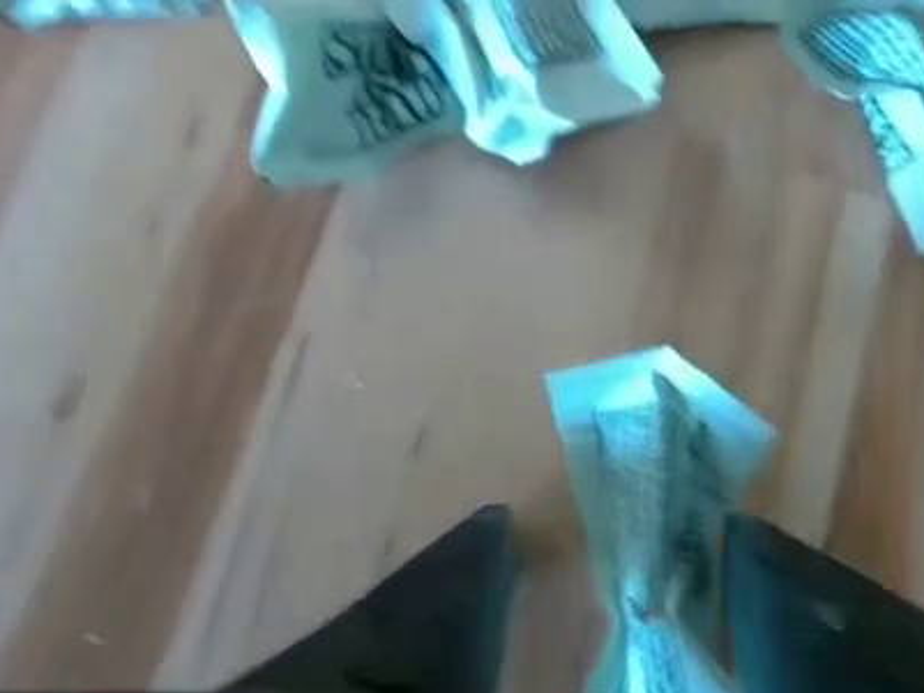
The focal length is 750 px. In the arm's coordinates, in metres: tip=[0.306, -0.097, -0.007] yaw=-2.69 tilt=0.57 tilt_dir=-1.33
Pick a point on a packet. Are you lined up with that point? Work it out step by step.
Packet: at (667, 440)
Where the gripper would land: (625, 552)
Offset right in the image ≈ 0.004 m
Offset up in the image ≈ 0.016 m
Image right, in the arm's axes = (cos(yaw), sin(yaw)) = (cos(-2.69), sin(-2.69)) = (-0.900, -0.436)
Image up, in the arm's axes = (-sin(yaw), cos(yaw)) = (0.436, -0.900)
Move = offset right × image right + offset up × image up = 0.004 × (-0.900, -0.436) + 0.016 × (0.436, -0.900) = (0.003, -0.016) m
Target = tip + move = (0.306, -0.097) + (0.003, -0.016) = (0.309, -0.113) m
Distance to move = √(0.003² + (-0.016)²) = 0.016 m
Lined up (within 0.02 m)? 0.016 < 0.02, so yes
